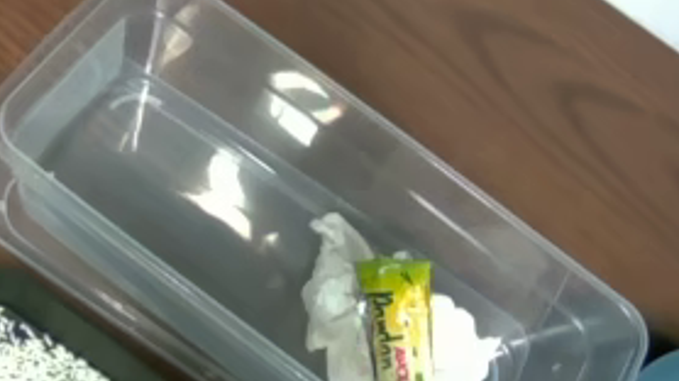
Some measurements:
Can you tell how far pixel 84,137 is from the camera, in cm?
Estimated at 45.2 cm.
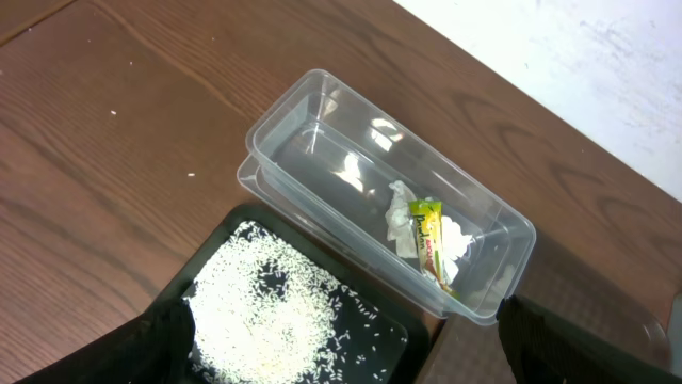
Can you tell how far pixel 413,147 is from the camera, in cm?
Estimated at 40.7 cm.
